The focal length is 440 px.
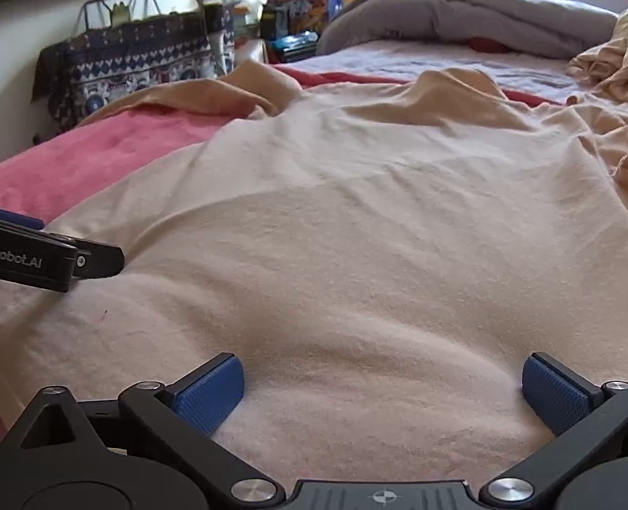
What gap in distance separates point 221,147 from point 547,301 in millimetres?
263

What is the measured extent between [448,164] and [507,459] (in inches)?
8.37

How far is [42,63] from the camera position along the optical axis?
1144 millimetres

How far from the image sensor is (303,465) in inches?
4.36

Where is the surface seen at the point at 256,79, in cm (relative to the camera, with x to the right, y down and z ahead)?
(-7.0, -19.8, 46.8)

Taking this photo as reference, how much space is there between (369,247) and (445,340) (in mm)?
67

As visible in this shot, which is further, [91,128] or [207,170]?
[91,128]

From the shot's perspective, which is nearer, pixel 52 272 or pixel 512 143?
pixel 52 272

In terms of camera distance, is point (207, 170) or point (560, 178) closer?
point (560, 178)

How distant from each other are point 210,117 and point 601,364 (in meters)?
0.433

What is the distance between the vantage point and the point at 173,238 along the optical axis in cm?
22.2

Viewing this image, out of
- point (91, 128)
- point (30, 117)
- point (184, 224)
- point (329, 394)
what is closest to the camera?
point (329, 394)

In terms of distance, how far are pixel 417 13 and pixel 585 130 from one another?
0.805 meters

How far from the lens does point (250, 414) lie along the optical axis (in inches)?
5.02

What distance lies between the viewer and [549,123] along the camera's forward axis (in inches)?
13.88

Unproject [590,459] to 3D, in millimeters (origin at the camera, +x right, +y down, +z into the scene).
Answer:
(44, 34, 55)

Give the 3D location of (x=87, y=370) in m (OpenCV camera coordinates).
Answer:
(-0.089, 0.043, 0.148)

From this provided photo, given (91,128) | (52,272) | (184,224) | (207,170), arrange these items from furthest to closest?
(91,128) → (207,170) → (184,224) → (52,272)

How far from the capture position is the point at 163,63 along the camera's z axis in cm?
138.6

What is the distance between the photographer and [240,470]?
0.206 feet

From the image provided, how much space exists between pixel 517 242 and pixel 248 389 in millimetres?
141

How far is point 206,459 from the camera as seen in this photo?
2.57 inches

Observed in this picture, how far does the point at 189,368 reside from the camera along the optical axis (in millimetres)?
144
